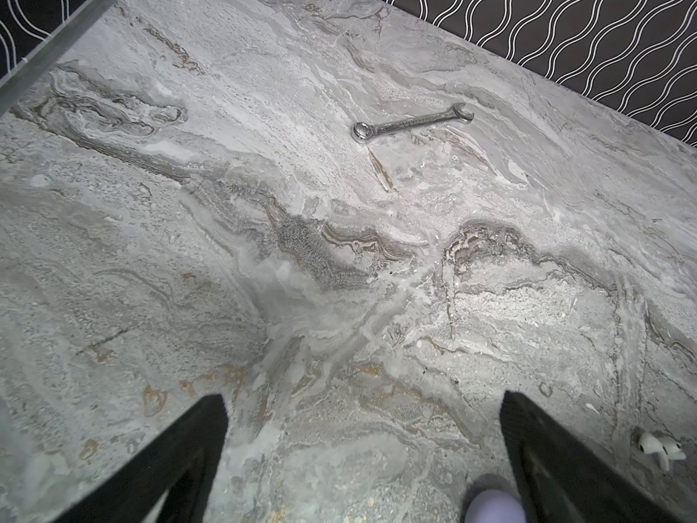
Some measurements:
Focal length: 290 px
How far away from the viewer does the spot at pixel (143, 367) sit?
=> 19.5 cm.
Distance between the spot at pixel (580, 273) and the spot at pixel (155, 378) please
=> 40.6 cm.
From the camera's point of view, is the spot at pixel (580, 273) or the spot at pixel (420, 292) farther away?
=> The spot at pixel (580, 273).
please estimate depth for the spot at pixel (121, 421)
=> 18.4 cm.
